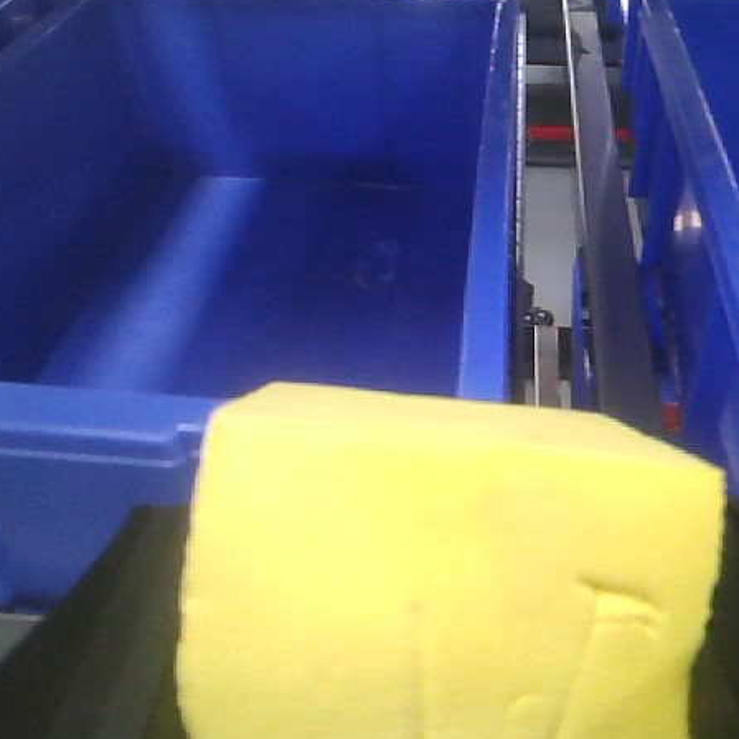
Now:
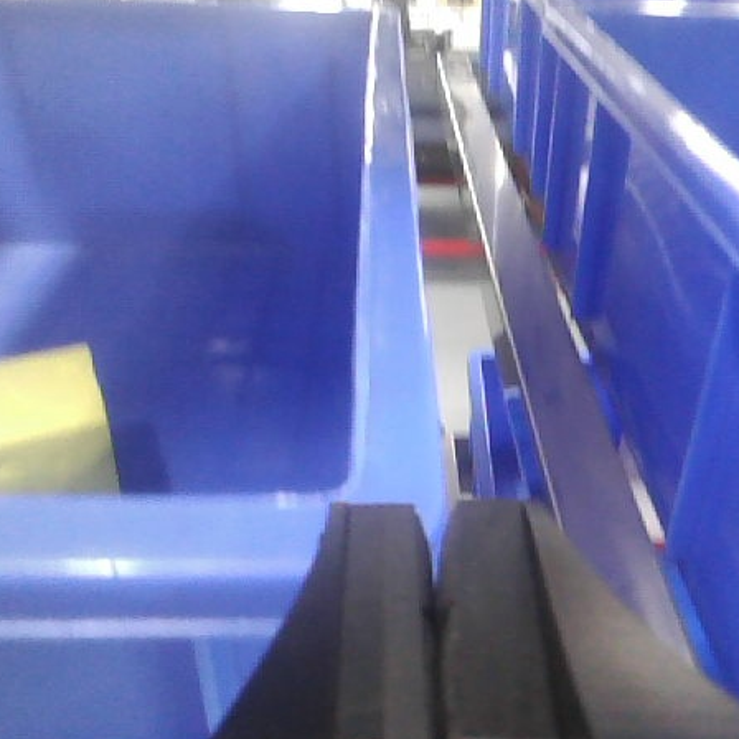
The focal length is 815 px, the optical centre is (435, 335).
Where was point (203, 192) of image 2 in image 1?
[356, 140]
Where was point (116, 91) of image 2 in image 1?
[291, 61]
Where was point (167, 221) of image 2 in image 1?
[327, 162]
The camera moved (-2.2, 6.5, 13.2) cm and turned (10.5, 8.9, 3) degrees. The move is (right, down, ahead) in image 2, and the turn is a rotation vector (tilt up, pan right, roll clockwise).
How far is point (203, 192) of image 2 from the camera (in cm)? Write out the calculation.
In image 1: (356, 140)
Lens distortion: small
Corrected for the turn = (356, 140) rotated by (-10.5, -8.9, -3) degrees = (222, 298)
Shift in y = 298 - 192 = 106 px
Pixels from centre = 298 - 335 = -37 px
Depth = (focal length * move down - pixels from centre * move ahead) / shift = (815 * 6.5 - (-37) * 13.2) / 106 = (5297.5 - (-488.4)) / 106 = 5785.9 / 106 = 54.6 cm
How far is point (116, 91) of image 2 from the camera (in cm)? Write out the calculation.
In image 1: (291, 61)
Lens distortion: small
Corrected for the turn = (291, 61) rotated by (-10.5, -8.9, -3) degrees = (154, 223)
Shift in y = 223 - 91 = 132 px
Pixels from centre = 223 - 335 = -112 px
Depth = (focal length * move down - pixels from centre * move ahead) / shift = (815 * 6.5 - (-112) * 13.2) / 132 = (5297.5 - (-1478.4)) / 132 = 6775.9 / 132 = 51.3 cm
